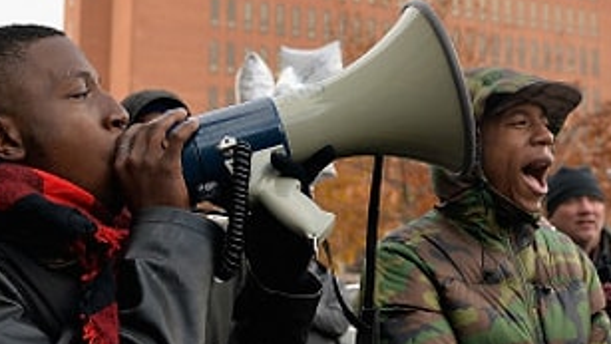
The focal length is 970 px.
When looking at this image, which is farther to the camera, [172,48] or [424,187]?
[172,48]

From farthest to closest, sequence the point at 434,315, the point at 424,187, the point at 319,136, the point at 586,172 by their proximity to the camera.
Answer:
the point at 424,187 → the point at 586,172 → the point at 434,315 → the point at 319,136

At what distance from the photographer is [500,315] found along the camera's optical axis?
257 cm

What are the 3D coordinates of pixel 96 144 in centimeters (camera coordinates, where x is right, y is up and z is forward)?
(-35, 5, 162)

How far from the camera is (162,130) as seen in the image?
5.14 feet

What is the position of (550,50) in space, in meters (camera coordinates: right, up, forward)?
(19.55, 9.68, 77.99)

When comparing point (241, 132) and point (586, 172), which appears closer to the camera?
point (241, 132)

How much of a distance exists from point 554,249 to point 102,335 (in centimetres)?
175

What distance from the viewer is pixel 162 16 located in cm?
6799

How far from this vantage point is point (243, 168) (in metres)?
1.64

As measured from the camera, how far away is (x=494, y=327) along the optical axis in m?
2.55

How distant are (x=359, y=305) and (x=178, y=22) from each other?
67.7m

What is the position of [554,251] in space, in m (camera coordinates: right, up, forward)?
(0.72, -0.23, 2.81)

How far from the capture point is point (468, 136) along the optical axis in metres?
1.96

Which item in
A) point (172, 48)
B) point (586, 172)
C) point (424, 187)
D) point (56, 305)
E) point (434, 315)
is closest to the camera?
point (56, 305)

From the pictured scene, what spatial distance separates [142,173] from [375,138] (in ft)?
1.71

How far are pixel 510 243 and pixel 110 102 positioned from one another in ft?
4.73

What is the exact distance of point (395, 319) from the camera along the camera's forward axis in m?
2.54

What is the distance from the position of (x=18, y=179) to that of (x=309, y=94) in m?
0.57

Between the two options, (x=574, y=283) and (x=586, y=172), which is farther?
(x=586, y=172)

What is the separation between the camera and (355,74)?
6.14 feet

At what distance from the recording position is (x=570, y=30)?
79.6 metres

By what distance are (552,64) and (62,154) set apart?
78.8 m
